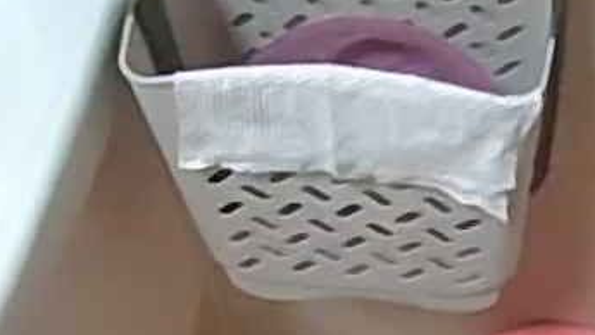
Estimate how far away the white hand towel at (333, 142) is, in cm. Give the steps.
Endpoints: (176, 112), (518, 156)
Actual span: about 20.0 cm
Span in pixels = sqrt((518 - 176)^2 + (156 - 112)^2) = 345 px
Focal length: about 1030 px
Distance from the camera = focal length * actual span / span in pixels = 1030 * 20.0 / 345 = 59.7 cm
